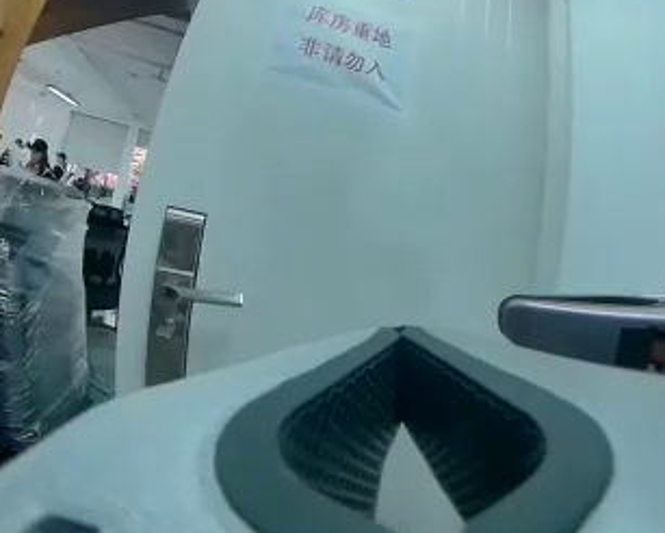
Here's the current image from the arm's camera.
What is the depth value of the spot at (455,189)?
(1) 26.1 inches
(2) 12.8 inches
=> 1
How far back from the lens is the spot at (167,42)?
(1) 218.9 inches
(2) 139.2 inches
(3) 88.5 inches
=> 3
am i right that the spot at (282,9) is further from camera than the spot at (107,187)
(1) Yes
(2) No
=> 2
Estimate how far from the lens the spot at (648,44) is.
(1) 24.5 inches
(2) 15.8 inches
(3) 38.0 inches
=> 2
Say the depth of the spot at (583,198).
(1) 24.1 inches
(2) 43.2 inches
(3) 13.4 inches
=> 1
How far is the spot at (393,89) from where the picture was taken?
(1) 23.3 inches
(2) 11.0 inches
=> 1
